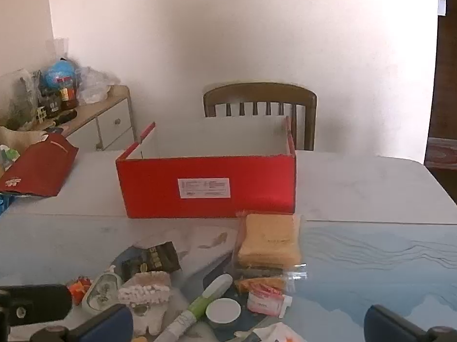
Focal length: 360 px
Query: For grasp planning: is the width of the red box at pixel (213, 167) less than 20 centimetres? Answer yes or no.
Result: No
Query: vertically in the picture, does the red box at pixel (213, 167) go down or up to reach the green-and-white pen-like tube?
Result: Down
